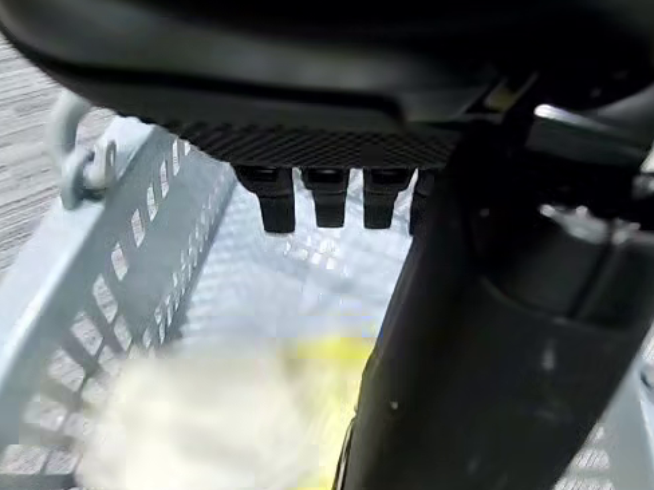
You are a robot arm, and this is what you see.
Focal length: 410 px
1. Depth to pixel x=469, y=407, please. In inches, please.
about 2.4 inches
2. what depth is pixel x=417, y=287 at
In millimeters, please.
about 64 millimeters
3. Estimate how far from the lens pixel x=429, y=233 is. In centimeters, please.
about 6.2 centimeters
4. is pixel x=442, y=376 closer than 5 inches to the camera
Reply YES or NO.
YES
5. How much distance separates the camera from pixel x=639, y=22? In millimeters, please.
about 44 millimeters
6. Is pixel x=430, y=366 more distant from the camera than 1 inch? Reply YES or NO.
YES
